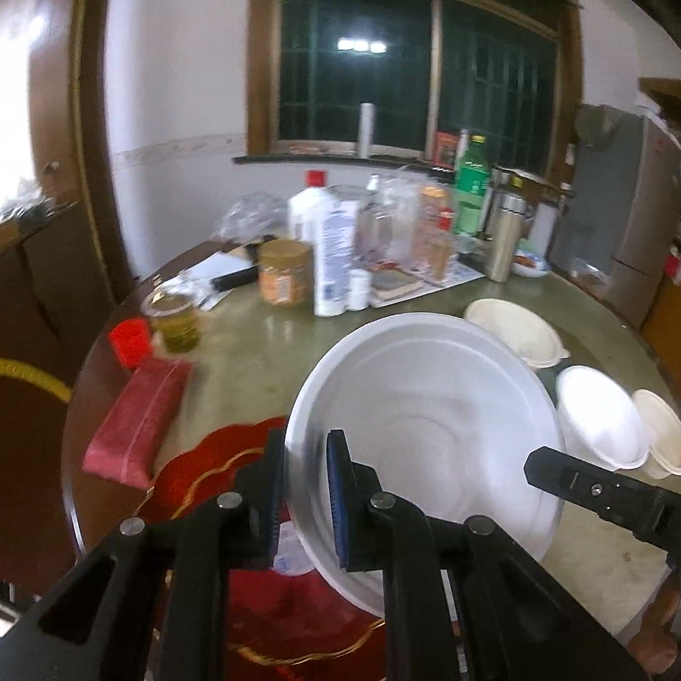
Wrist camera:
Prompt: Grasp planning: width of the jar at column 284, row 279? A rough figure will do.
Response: ~7 cm.

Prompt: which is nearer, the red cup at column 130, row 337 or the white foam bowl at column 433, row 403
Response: The white foam bowl.

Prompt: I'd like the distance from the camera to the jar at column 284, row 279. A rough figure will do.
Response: ~43 cm.

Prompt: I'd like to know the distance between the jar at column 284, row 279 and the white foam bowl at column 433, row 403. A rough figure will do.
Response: ~31 cm.

